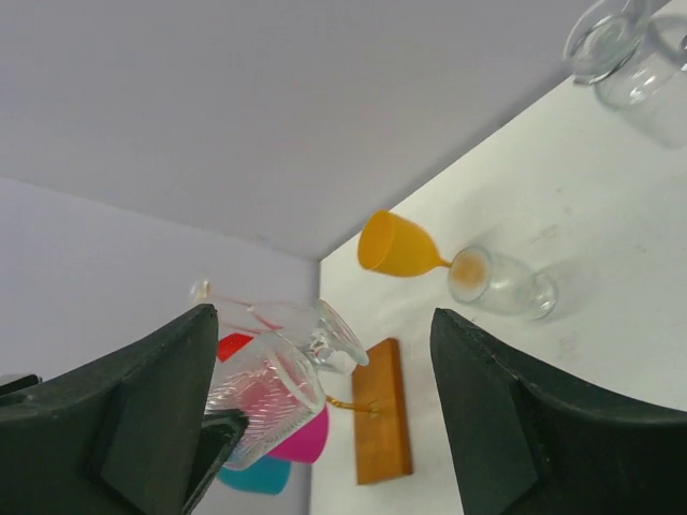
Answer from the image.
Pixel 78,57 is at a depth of 60.5 cm.
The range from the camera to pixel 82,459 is 6.7 cm.
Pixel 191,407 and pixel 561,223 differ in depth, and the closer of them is pixel 191,407.
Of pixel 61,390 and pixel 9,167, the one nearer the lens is pixel 61,390.
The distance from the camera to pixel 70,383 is 8.2 cm.
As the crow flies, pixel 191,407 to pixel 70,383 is 4.3 cm.
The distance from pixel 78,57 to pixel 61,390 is 67.4 cm.
